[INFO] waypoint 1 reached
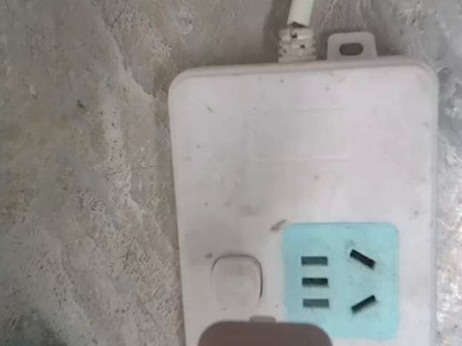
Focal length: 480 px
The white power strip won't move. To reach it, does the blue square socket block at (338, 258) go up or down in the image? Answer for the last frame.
up
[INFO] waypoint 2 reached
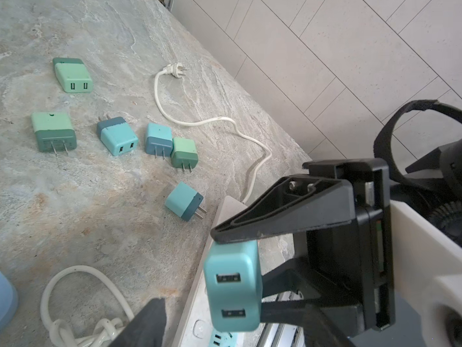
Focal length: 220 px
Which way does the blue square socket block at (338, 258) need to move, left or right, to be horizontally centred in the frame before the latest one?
left
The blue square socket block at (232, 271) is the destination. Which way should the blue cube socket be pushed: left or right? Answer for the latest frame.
right
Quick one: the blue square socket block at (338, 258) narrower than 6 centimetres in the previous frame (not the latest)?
yes
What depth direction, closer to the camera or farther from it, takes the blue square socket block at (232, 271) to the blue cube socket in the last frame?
farther
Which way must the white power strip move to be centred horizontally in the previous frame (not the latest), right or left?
left
